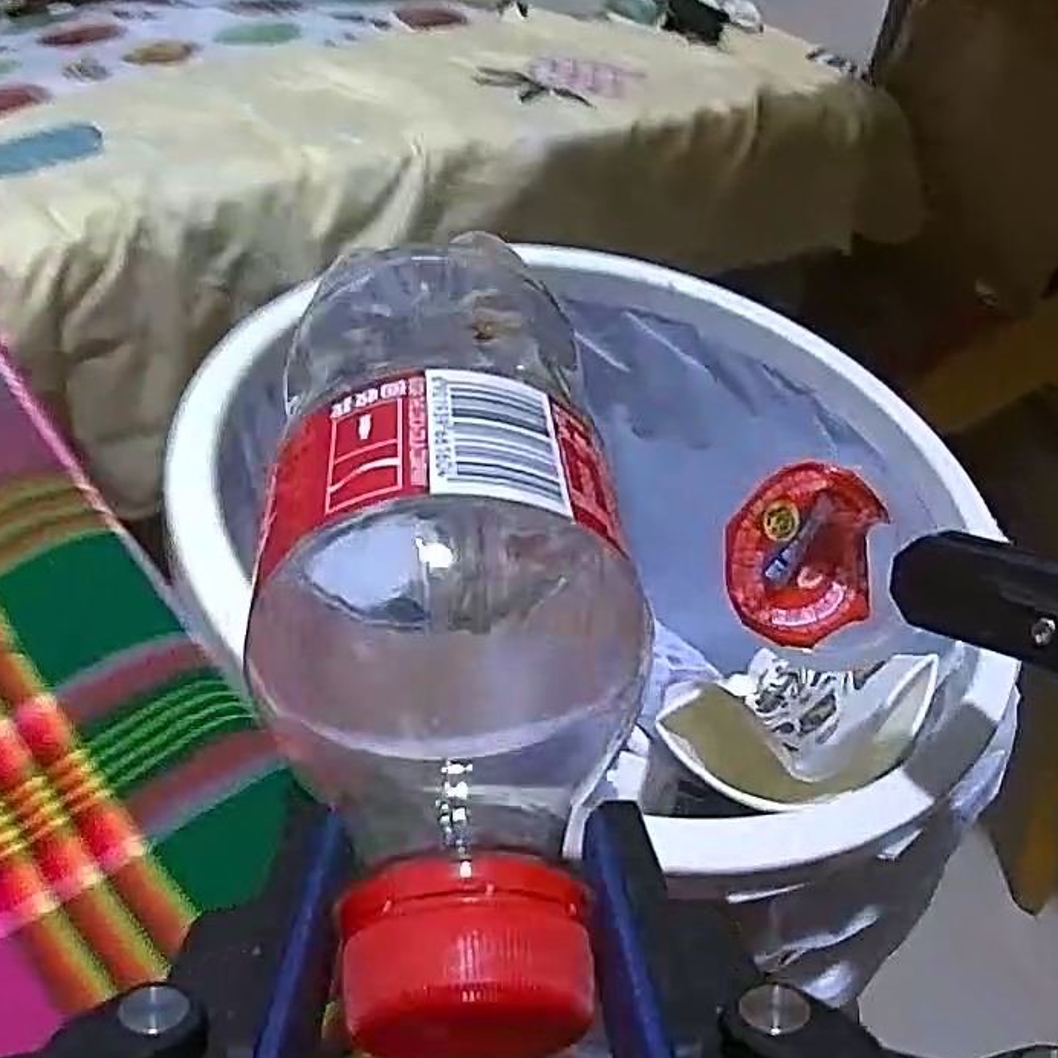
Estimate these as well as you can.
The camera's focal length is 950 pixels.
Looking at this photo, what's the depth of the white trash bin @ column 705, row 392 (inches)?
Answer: 14 inches
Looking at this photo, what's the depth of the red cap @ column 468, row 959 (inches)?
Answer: 4 inches
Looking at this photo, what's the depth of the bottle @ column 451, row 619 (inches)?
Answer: 5 inches
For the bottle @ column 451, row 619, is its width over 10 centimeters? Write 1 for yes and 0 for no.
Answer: 0
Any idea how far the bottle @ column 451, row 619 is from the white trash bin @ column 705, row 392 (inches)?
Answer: 10 inches
